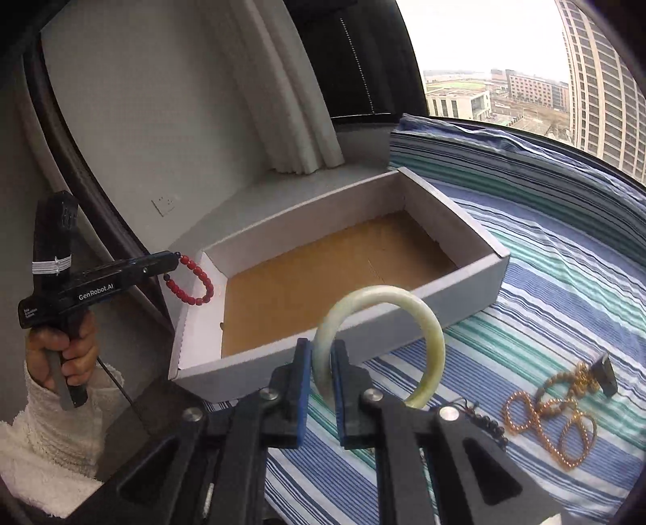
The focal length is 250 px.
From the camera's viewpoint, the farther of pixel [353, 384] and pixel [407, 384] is pixel [407, 384].
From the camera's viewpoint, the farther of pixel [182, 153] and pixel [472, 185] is pixel [182, 153].
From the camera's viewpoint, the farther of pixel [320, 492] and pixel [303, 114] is pixel [303, 114].
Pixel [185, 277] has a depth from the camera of 0.668 metres.
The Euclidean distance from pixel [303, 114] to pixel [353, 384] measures 0.875 metres.
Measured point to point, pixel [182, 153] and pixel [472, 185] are 1.005 metres apart.
